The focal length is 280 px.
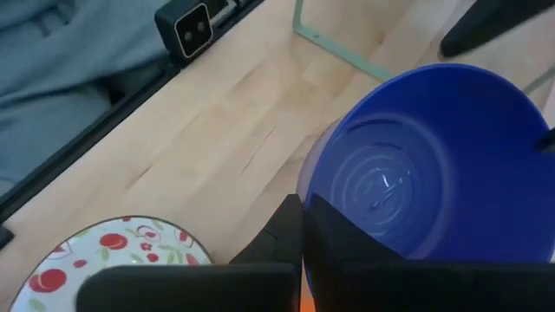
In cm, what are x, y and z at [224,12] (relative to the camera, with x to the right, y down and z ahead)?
(-5.9, -17.1, 32.7)

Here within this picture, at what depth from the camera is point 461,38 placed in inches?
4.21

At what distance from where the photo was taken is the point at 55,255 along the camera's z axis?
0.176 meters

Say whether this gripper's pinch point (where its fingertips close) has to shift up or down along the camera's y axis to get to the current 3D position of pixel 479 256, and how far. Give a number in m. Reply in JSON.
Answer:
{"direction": "down", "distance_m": 0.031}

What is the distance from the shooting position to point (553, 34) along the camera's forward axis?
35.6 centimetres

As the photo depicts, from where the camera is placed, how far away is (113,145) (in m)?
0.263

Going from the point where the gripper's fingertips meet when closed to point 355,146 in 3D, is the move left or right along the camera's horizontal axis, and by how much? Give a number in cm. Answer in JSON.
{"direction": "right", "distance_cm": 2.9}

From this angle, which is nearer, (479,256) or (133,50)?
(479,256)

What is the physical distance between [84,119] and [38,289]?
1.359 ft

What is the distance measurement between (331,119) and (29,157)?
50.0 centimetres

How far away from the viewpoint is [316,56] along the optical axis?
32.0 centimetres

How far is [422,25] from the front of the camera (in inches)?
13.79

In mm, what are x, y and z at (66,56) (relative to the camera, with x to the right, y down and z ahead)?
(-372, -182, 497)

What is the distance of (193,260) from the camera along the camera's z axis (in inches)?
7.05

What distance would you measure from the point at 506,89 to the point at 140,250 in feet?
0.722

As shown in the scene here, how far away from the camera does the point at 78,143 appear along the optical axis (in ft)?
0.856

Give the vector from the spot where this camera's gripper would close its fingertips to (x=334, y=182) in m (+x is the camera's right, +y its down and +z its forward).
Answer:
(0.018, -0.007, 0.028)

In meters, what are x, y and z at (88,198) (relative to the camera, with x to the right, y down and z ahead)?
(-0.162, 0.034, 0.242)

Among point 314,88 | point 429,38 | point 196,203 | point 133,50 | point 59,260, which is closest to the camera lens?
point 59,260

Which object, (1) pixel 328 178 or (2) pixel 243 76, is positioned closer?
(1) pixel 328 178

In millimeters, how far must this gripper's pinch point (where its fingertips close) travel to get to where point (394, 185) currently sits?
64

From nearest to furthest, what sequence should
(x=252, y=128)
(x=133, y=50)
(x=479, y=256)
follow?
(x=479, y=256) < (x=252, y=128) < (x=133, y=50)

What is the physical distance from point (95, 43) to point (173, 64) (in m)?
0.340

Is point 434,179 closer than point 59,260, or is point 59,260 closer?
point 434,179

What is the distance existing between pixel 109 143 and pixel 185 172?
7.9 centimetres

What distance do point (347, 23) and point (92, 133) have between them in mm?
308

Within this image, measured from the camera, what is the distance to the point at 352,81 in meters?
0.308
